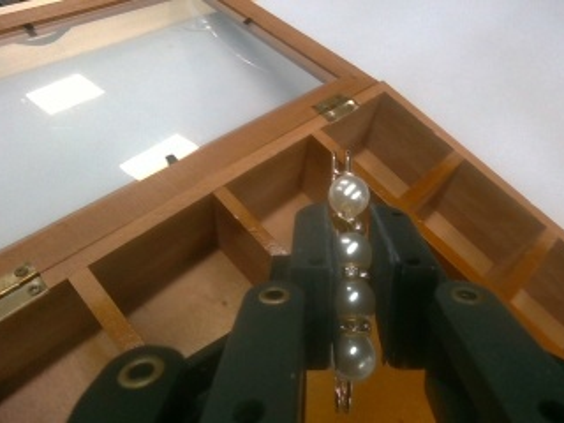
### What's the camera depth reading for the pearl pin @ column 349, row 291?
Depth: 0.085 m.

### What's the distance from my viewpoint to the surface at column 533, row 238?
0.197 m or so.

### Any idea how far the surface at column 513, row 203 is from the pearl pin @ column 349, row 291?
Roughly 0.163 m.

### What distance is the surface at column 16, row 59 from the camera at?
It's 0.253 m away.

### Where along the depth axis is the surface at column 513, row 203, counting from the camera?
The surface at column 513, row 203 sits about 0.201 m away.

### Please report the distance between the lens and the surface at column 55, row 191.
0.217 m or so.

